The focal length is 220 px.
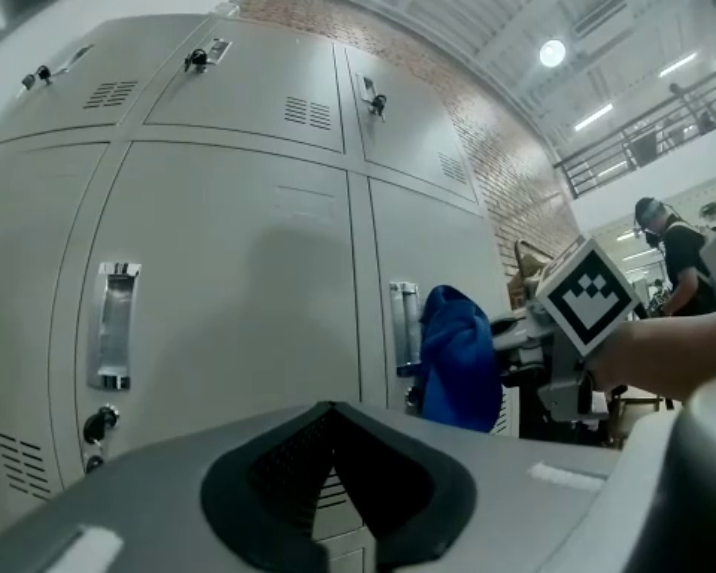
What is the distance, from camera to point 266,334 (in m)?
0.181

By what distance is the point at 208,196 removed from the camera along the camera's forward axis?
7.30 inches

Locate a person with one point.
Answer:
[674, 242]

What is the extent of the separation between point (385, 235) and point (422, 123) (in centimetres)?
34.3

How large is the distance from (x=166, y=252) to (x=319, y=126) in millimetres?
260

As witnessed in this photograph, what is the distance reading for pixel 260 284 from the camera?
0.190 metres

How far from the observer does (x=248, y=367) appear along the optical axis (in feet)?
0.548

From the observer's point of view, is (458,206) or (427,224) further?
(458,206)

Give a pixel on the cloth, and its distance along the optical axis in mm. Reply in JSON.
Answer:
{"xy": [458, 357], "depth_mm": 202}

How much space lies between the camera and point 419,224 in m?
0.312

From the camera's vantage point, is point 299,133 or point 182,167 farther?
point 299,133

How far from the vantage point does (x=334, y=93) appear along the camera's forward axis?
12.68 inches

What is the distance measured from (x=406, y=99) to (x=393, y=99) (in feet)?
0.182

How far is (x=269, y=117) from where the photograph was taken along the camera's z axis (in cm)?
24.5

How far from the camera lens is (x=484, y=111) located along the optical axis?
8.583 ft

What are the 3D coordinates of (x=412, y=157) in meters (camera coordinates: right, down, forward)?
(0.096, -0.220, 0.357)

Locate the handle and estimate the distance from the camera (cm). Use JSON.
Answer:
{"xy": [407, 329], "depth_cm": 25.4}

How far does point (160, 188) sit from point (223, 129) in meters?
0.109

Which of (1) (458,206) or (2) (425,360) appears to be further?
(1) (458,206)

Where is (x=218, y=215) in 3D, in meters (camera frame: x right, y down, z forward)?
(-0.131, -0.069, 0.186)
